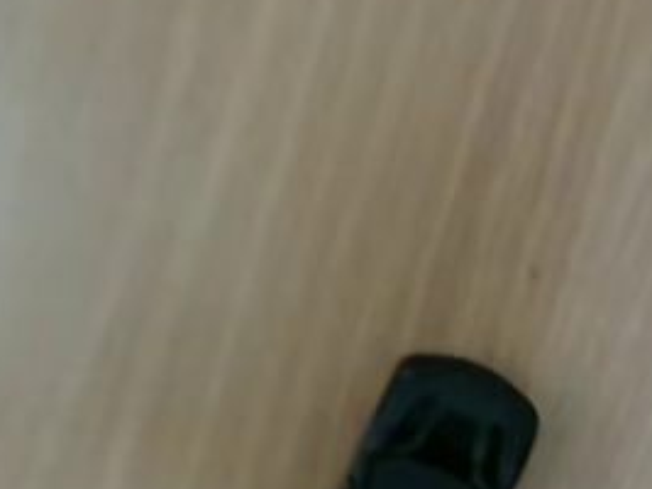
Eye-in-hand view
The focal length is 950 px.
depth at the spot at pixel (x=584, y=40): 169 mm
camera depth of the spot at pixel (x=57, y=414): 179 mm
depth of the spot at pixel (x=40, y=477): 180 mm
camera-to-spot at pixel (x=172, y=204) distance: 177 mm
